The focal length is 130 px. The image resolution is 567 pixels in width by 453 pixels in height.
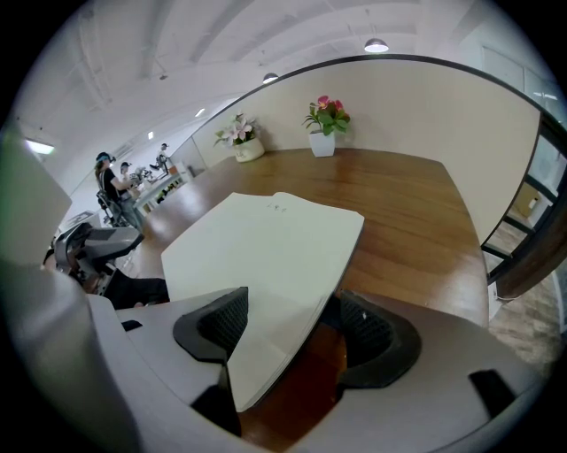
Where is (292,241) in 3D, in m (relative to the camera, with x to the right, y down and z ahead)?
(0.003, 0.020, 0.150)

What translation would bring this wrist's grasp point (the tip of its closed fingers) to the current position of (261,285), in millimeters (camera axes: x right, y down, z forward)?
(-22, 8, 19)

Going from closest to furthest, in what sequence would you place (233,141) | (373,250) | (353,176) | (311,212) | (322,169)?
(373,250) < (311,212) < (353,176) < (322,169) < (233,141)

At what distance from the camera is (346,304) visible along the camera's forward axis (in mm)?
75

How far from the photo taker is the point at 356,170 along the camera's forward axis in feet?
0.824

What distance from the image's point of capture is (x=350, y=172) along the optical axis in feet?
0.810

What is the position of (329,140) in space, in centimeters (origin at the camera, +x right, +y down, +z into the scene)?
(9.8, -21.3, 29.8)

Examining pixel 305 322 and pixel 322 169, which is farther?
pixel 322 169

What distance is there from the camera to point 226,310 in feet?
0.202

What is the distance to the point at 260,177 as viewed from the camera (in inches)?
13.18

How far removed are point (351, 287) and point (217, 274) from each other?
14.3 cm

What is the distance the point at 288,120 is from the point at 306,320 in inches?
21.56

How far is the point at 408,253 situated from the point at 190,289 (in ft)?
0.760

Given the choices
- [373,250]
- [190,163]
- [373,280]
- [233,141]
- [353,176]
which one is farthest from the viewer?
[190,163]

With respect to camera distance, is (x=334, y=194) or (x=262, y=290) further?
(x=334, y=194)

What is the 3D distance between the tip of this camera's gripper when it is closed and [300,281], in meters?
0.027

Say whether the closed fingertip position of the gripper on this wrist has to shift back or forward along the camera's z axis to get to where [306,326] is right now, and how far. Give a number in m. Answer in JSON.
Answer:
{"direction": "back", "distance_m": 0.018}

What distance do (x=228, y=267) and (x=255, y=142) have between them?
510mm

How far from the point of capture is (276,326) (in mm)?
100

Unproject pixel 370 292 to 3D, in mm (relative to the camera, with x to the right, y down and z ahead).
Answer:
(68, 58, 96)

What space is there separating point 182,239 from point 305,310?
0.248 meters

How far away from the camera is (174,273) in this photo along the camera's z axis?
6.04 inches

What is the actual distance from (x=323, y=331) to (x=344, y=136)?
45.6 cm

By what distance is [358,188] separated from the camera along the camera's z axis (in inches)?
8.00

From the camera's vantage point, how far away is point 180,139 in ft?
9.866

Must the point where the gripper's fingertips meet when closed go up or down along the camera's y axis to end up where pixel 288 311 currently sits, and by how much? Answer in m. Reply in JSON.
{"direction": "down", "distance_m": 0.022}

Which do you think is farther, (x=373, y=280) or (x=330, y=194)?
(x=330, y=194)
